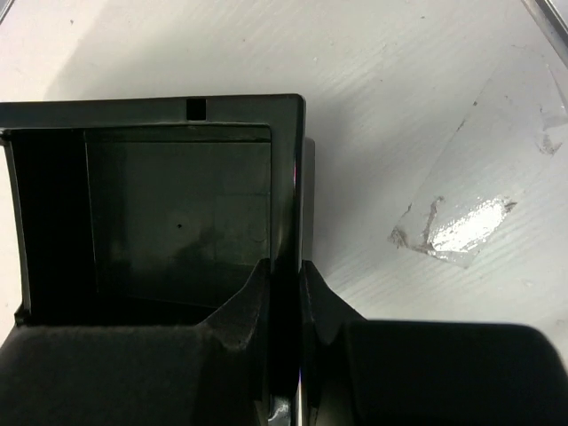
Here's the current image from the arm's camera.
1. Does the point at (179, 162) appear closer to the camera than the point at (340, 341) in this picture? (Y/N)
N
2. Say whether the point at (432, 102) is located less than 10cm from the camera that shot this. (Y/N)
N
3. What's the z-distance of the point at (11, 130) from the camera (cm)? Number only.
13.9
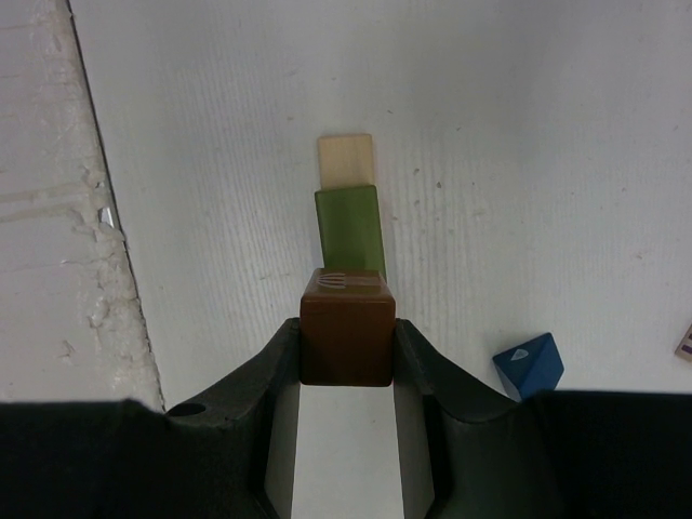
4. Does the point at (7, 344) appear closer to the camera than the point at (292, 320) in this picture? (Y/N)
N
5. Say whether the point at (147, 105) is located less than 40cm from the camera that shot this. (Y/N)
Y
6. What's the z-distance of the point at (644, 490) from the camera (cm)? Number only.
3.0
